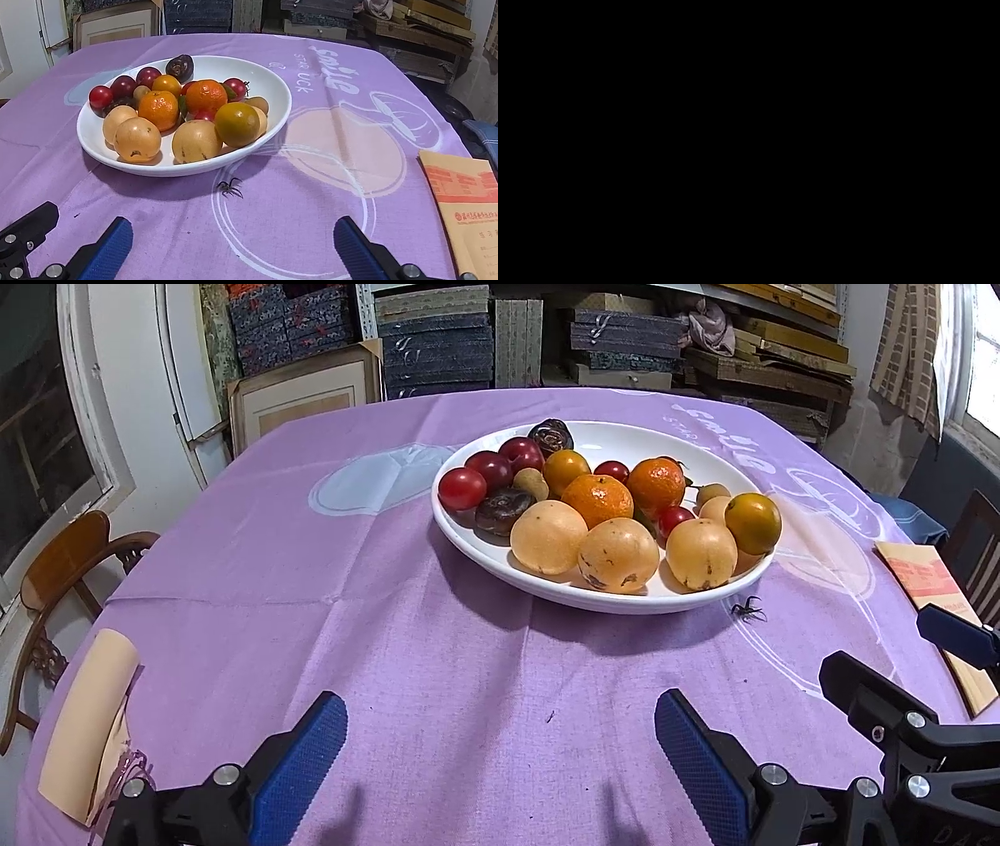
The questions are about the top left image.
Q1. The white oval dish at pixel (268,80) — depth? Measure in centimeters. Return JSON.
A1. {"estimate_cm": 31.4}

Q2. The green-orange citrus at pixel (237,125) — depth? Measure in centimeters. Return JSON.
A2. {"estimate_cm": 19.3}

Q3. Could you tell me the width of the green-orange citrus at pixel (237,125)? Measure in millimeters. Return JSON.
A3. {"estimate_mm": 36}

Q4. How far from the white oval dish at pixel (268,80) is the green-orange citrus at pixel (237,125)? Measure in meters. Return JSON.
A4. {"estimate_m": 0.147}

